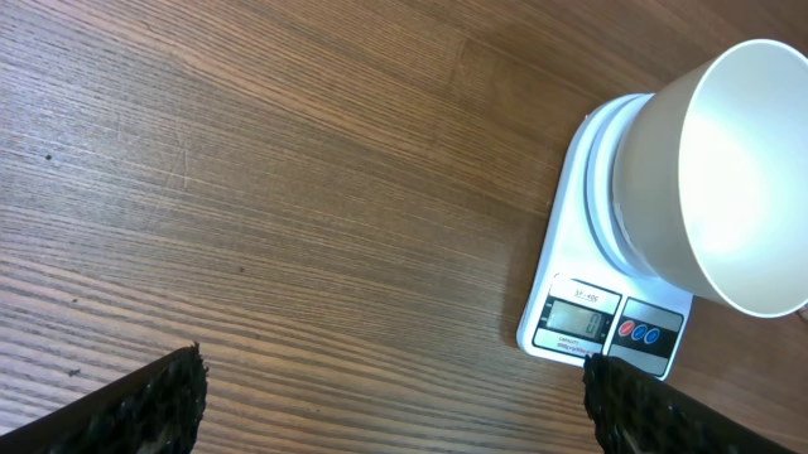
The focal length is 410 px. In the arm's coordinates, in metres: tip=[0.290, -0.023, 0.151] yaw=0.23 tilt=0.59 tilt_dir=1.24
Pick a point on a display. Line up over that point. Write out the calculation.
Display: at (571, 319)
Spot straight below the gripper: (312, 291)
Offset right in the image ≈ 0.183 m
Offset up in the image ≈ -0.025 m
Image right, in the arm's axes = (cos(yaw), sin(yaw)) = (cos(0.23), sin(0.23)) = (0.974, 0.228)
Image up, in the arm's axes = (-sin(yaw), cos(yaw)) = (-0.228, 0.974)
Move = offset right · image right + offset up · image up = 0.183 · (0.974, 0.228) + (-0.025) · (-0.228, 0.974) = (0.184, 0.017) m
Target = tip + move = (0.290, -0.023) + (0.184, 0.017) = (0.474, -0.006) m
Length of the move = √(0.184² + 0.017²) = 0.185 m
Lined up before the move (within 0.02 m)? 0.185 ≥ 0.02, so no
